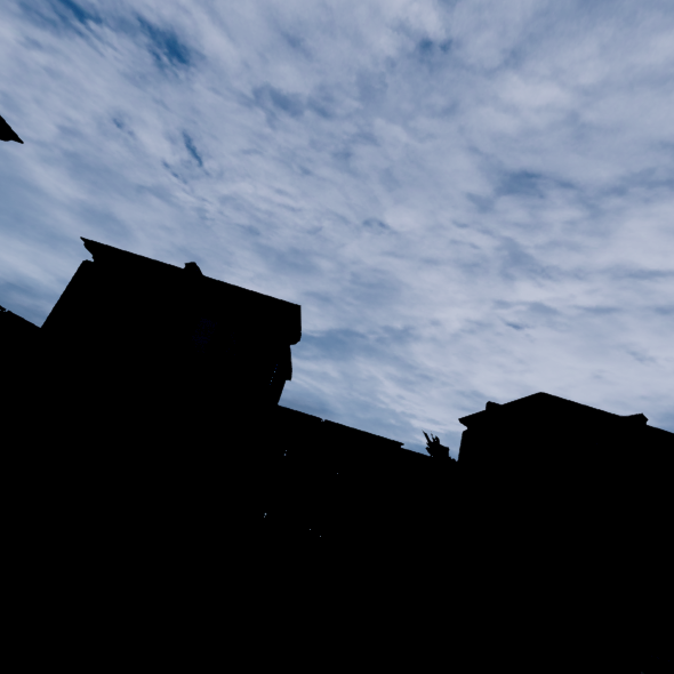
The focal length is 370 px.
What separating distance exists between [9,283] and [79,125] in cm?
3655

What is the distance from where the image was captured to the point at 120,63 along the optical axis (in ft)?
262

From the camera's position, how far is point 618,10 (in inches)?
2992

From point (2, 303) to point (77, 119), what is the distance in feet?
136

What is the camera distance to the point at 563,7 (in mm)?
78327

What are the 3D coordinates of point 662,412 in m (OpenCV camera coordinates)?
(70.93, 16.80, 77.89)

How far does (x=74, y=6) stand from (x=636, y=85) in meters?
117

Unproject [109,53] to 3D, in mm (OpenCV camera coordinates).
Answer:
(-47576, -59128, 78974)

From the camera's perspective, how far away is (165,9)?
260 feet

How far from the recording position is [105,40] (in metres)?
78.2

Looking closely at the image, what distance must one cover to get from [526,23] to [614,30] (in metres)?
17.7

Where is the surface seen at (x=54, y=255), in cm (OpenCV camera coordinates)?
(-6060, -1726, 8018)

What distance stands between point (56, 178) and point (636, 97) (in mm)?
125497

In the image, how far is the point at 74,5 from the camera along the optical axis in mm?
74960

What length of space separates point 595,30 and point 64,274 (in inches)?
4919

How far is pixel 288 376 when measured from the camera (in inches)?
1239

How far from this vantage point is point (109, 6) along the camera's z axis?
76761 millimetres

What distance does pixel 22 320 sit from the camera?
14899 mm
